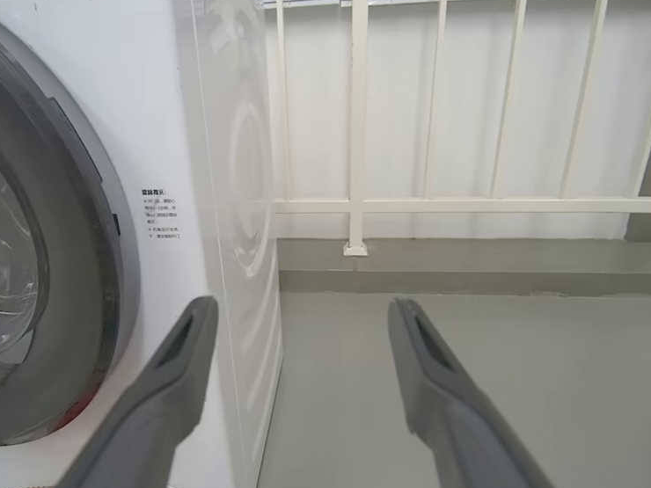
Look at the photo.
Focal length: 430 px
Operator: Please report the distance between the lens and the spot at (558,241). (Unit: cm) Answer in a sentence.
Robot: Measured from the camera, the spot at (558,241) is 130.7 centimeters away.
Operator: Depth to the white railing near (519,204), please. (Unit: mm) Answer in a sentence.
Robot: From the lens, the white railing near (519,204) is about 1172 millimeters away.
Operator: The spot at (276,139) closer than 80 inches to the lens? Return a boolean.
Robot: true
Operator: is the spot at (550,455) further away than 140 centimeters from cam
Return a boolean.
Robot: false
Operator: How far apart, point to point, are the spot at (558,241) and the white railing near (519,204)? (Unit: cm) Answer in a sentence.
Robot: The real-world distance between the spot at (558,241) and the white railing near (519,204) is approximately 23.5 centimeters.
